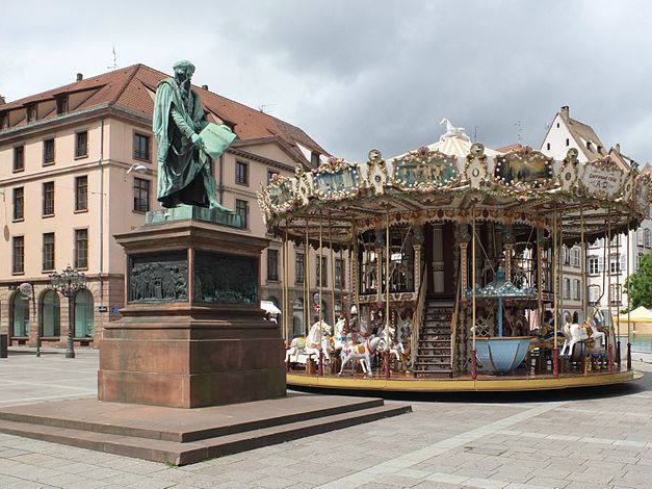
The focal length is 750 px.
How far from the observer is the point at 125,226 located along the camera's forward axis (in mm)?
44559

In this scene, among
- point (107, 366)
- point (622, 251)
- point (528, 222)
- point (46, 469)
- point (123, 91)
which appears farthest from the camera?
point (622, 251)

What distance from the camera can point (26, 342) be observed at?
48.0 meters

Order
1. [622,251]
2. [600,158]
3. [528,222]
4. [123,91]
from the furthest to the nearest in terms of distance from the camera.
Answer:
[622,251] > [123,91] > [528,222] > [600,158]

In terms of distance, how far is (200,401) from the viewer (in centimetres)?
1159

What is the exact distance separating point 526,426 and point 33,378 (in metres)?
16.0

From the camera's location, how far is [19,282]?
48.2 m

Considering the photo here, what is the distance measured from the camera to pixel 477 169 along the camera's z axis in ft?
57.0

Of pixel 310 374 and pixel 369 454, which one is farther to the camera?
pixel 310 374

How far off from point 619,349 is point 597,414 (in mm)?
7135

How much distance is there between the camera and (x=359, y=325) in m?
20.7

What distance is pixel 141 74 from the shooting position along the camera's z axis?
4989cm

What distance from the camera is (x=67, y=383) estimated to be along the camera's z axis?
21.1m

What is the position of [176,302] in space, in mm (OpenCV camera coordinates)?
(-2413, 932, 12289)

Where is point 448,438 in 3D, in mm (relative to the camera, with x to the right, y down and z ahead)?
(1855, 2933, 11317)

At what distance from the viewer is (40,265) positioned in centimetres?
4727

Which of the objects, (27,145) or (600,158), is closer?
(600,158)

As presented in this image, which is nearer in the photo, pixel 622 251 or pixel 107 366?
pixel 107 366

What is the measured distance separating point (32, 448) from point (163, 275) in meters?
3.53

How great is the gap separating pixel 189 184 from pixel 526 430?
23.3 ft

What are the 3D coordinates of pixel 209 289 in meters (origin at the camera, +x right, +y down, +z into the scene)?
(-1.92, 0.75, 12.52)

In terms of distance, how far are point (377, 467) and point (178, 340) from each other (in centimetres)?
411

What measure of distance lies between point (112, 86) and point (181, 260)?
38.1 meters
